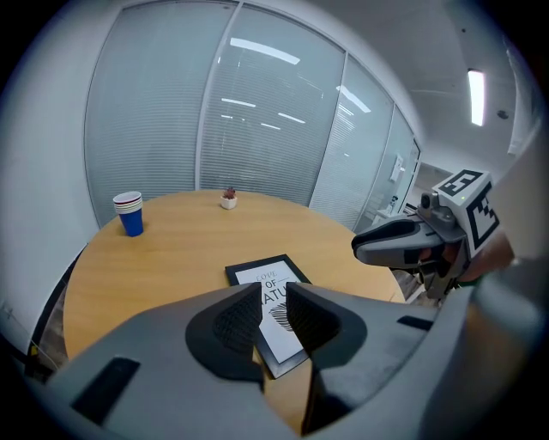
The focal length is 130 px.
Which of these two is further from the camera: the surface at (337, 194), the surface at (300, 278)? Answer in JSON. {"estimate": "surface at (337, 194)"}
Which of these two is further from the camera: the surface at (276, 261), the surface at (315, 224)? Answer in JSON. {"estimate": "surface at (315, 224)"}
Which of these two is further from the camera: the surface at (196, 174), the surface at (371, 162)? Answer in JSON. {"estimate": "surface at (371, 162)"}
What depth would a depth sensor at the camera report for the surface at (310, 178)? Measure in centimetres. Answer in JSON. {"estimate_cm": 127.1}
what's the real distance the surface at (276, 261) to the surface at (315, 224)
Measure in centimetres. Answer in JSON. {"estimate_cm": 34.3}
